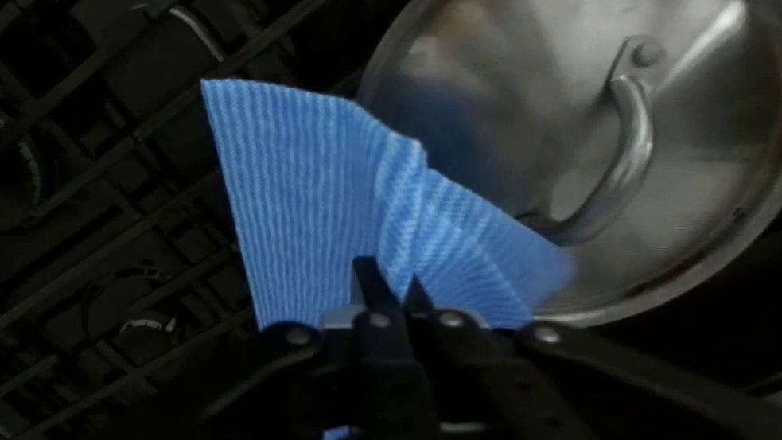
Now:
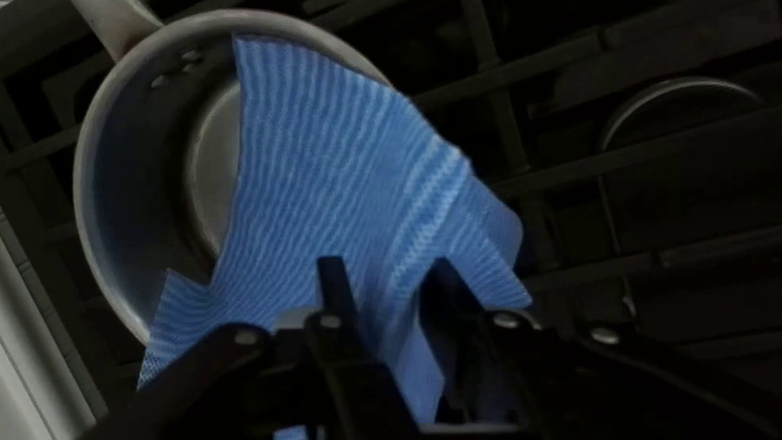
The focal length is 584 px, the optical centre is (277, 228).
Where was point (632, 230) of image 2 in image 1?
[133, 120]
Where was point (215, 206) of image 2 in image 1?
out of view
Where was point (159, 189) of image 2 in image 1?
out of view
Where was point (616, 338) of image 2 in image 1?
on the gripper
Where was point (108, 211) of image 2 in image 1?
out of view
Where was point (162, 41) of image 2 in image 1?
out of view
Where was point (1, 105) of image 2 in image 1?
out of view
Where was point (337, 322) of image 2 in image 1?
on the gripper
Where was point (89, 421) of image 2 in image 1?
out of view
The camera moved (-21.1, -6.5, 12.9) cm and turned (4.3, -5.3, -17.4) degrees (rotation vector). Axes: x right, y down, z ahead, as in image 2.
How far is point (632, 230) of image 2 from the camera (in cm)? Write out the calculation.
In image 1: (133, 120)
Lens distortion: small
Without the rotation = (133, 120) rotated by (-4.3, 5.3, 17.4) degrees = (221, 137)
Shift in x = 221 - 632 = -411 px
Pixels from centre = 221 - 277 = -56 px
Depth = (focal length × move right - pixels from centre × move ahead) / shift = (584 × (-21.1) - (-56) × 12.9) / (-411) = (-12322.4 - (-722.4)) / (-411) = -11600 / (-411) = 28.2 cm
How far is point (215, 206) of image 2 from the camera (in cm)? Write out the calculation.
In image 1: out of view, so can't triangulate
Depth by eye ≈ 31.5 cm
